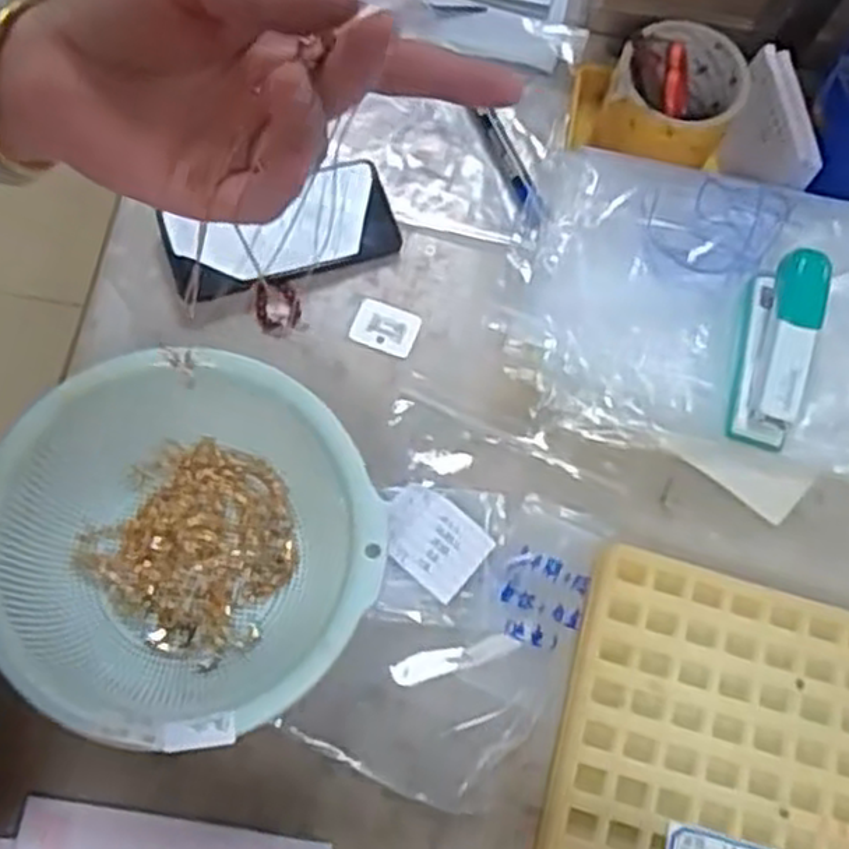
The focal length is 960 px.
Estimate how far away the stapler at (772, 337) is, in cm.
61.5
